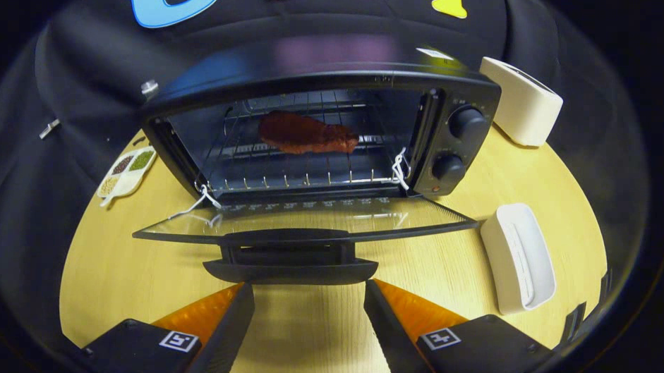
depth of the point at (155, 139): 0.178 m
the black toaster oven at (329, 82) vs the wooden table at (132, 276) closest: the black toaster oven
which nearer the point at (272, 187) vs the point at (250, 347): the point at (250, 347)
straight-line distance the point at (169, 149) to the black toaster oven at (329, 82): 0.178 m
camera range to the point at (169, 149): 0.196 m
